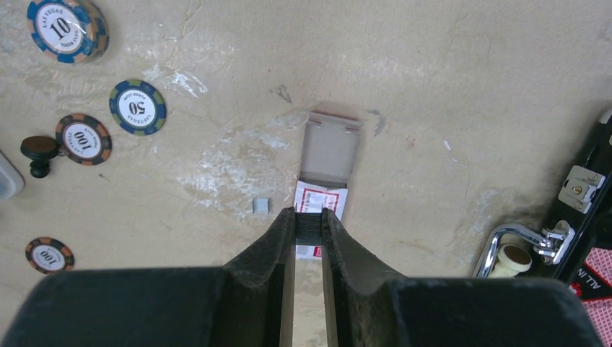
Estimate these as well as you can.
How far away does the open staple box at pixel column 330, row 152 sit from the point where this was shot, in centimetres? 23.5 centimetres.
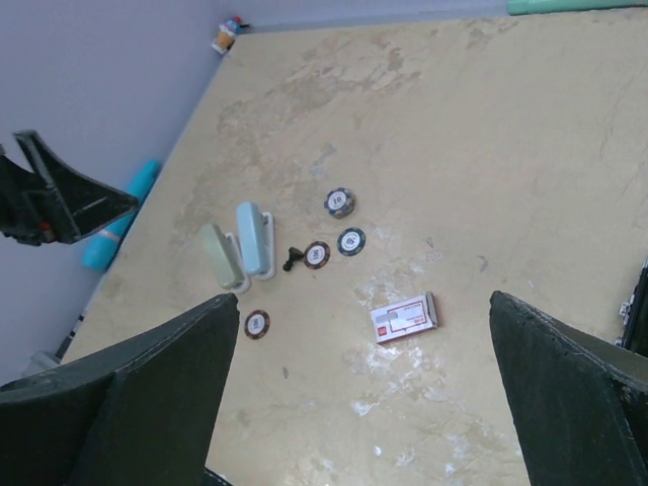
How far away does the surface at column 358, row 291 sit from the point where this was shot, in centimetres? 54.0 centimetres.
